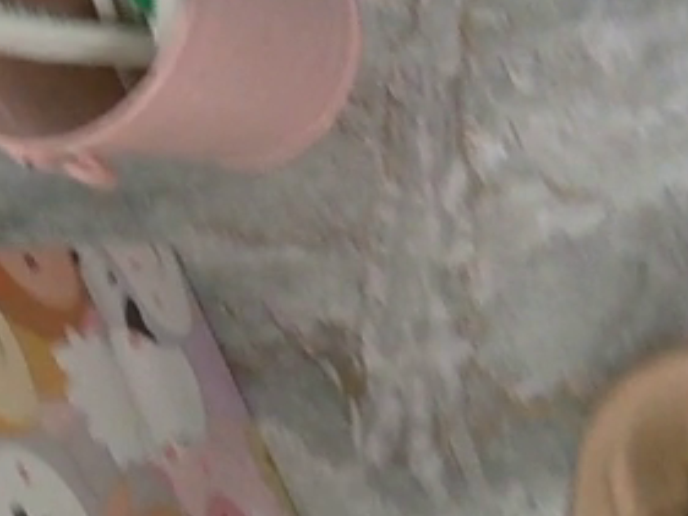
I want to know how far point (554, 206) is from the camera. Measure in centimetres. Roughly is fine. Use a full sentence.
The camera sees point (554, 206) at a depth of 31 centimetres.
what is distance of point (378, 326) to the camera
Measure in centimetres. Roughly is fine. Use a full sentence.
The z-distance from the camera to point (378, 326) is 34 centimetres.
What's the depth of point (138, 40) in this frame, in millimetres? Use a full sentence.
The depth of point (138, 40) is 298 millimetres.
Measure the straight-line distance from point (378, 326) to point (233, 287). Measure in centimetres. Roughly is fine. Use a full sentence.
The real-world distance between point (378, 326) and point (233, 287) is approximately 6 centimetres.
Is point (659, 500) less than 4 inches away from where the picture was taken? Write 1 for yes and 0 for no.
0
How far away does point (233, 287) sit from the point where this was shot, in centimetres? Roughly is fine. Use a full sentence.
In this image, the depth of point (233, 287) is roughly 36 centimetres.
